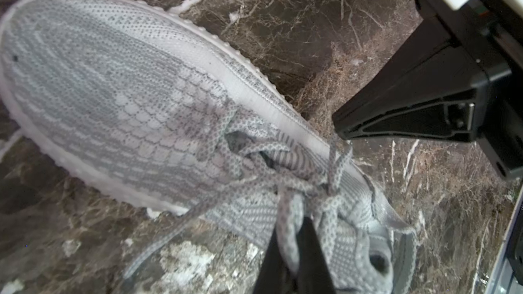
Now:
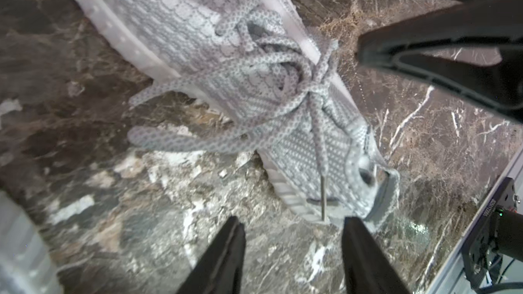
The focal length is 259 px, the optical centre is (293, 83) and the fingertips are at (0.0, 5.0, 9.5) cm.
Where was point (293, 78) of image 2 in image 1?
[286, 176]
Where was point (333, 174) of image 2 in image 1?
[345, 268]
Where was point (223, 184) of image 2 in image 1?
[238, 284]
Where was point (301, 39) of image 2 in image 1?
[287, 123]
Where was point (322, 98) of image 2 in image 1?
[323, 205]
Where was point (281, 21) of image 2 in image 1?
[262, 121]
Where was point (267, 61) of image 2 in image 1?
[256, 174]
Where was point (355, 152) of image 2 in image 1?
[362, 244]
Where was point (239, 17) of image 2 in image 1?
[214, 139]
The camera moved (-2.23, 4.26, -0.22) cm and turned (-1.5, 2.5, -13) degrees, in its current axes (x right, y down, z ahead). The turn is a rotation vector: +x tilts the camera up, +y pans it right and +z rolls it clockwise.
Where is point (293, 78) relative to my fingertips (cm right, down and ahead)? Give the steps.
Same point in image 1: (286, 176)
Lens distortion: small
With the camera's turn undone = (286, 176) rotated by (1.5, -2.5, 13) degrees = (255, 164)
Shift in y = 164 - 78 = 86 px
Pixels from centre = 164 - 83 = 81 px
Depth = (focal length * move down - pixels from centre * move ahead) / shift = (259 * 4.26 - 81 * (-0.22)) / 86 = (1103.34 - (-17.82)) / 86 = 1121.16 / 86 = 13.0 cm
Right of the camera = (x - centre x) * depth / focal length = (293 - 293) * 13.0 / 259 = 0.0 cm
Down from the camera = (y - centre y) * depth / focal length = (78 - 83) * 13.0 / 259 = -0.3 cm
Offset = (right, down, depth) - fingertips = (0.0, -0.3, 13.0) - (0.0, 5.0, 9.5) = (0.0, -5.3, 3.5) cm
Between the fingers? no
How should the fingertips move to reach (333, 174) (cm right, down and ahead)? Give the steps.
Same point in image 1: (345, 268)
Lens distortion: small
With the camera's turn undone = (345, 268) rotated by (1.5, -2.5, 13) degrees = (292, 263)
Shift in y = 263 - 174 = 89 px
Pixels from centre = 263 - 83 = 180 px
Depth = (focal length * move down - pixels from centre * move ahead) / shift = (259 * 4.26 - 180 * (-0.22)) / 89 = (1103.34 - (-39.6)) / 89 = 1142.94 / 89 = 12.8 cm
Right of the camera: about 2.0 cm
Down from the camera: about 4.2 cm
Offset = (right, down, depth) - fingertips = (2.0, 4.2, 12.8) - (0.0, 5.0, 9.5) = (2.0, -0.8, 3.3) cm
Between the fingers? no
